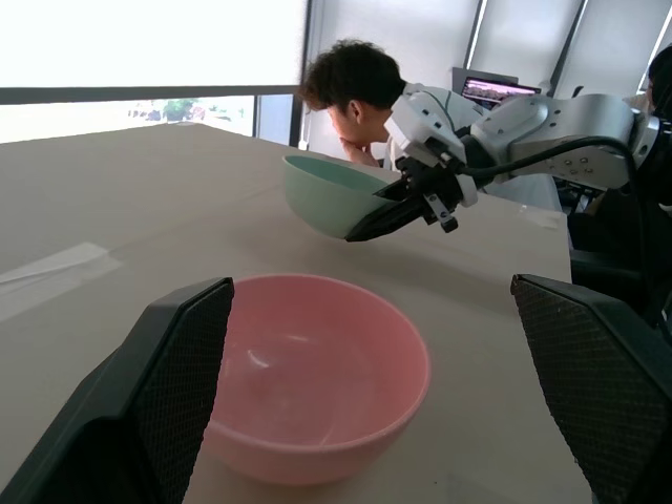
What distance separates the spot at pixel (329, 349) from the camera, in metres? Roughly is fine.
0.27 m.
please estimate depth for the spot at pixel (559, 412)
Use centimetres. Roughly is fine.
8 cm.
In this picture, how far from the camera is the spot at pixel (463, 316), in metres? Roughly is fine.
0.35 m.
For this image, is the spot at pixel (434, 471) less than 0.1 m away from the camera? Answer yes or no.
No.
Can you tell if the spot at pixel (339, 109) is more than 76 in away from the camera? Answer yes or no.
No.
